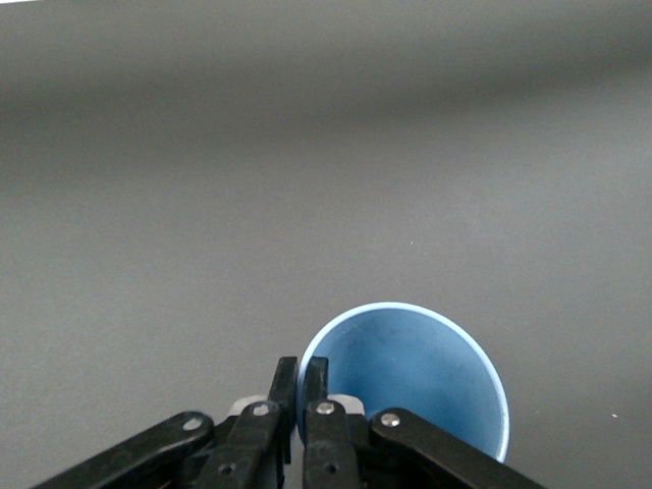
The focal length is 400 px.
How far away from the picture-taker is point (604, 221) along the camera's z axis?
0.372m

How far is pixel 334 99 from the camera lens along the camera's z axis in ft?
1.233

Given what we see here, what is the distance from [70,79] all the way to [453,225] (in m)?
0.360

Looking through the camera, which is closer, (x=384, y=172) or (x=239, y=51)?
(x=384, y=172)

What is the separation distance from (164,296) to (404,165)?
233 mm

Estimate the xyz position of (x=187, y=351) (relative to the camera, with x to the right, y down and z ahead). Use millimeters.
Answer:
(-101, 74, 283)

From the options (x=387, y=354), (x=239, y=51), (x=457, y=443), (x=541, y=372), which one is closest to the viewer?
(x=457, y=443)

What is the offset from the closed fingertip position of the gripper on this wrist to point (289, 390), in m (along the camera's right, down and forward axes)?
(-0.003, -0.013, -0.026)

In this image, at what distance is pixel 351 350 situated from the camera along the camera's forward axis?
0.180 m

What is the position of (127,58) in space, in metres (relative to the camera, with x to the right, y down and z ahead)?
(-0.185, -0.175, 0.359)

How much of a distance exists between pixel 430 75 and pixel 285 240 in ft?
0.768

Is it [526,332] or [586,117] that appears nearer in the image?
[526,332]

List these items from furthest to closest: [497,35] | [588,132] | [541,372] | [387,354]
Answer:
[497,35]
[588,132]
[541,372]
[387,354]

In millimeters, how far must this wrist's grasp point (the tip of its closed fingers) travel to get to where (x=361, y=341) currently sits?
35

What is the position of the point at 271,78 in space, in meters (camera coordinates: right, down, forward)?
(-0.055, -0.162, 0.374)

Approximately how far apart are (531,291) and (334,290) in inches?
6.71

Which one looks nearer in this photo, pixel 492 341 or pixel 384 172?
pixel 492 341

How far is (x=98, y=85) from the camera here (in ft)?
1.134

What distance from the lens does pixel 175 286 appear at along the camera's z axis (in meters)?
0.297

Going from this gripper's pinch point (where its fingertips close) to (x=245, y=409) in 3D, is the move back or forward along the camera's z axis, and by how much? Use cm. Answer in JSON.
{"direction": "back", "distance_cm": 4.1}

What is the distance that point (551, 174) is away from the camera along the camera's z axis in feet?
1.253

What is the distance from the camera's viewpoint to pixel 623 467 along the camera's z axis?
0.298m

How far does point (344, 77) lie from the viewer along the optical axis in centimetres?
38.6

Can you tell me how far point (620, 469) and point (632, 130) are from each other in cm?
33.1

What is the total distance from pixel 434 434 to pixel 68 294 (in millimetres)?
282

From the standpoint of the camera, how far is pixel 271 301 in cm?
30.4

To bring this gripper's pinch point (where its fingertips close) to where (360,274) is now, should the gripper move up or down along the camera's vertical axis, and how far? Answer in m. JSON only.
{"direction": "up", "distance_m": 0.041}
